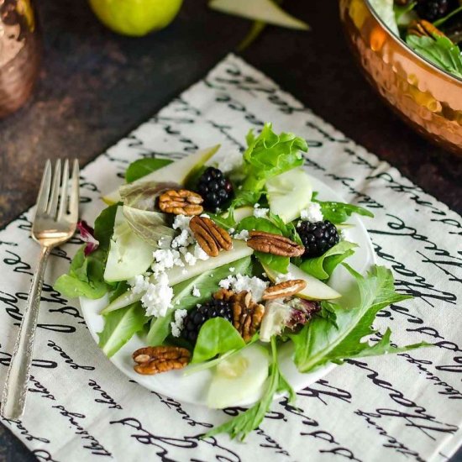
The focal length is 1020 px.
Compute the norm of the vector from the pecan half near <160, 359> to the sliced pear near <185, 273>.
approximately 5.4 centimeters
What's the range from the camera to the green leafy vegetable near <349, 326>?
approximately 59.5 centimeters
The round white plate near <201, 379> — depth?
approximately 58.3 centimeters
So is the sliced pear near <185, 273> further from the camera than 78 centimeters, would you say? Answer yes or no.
no
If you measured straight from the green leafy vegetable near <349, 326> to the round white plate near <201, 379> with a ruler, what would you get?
approximately 9.1 centimeters
